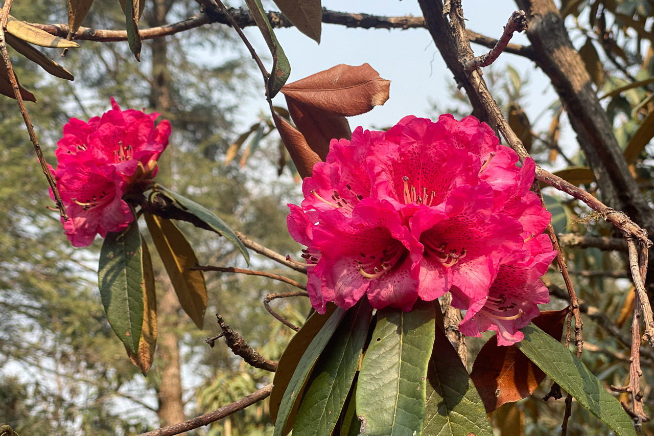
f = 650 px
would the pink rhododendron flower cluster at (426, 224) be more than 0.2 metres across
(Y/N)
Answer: N
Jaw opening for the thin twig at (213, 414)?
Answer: I'd estimate 0.006 metres.
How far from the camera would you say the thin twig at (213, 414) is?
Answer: Close to 0.383 metres.
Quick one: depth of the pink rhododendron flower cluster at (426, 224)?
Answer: It's about 0.335 metres away.
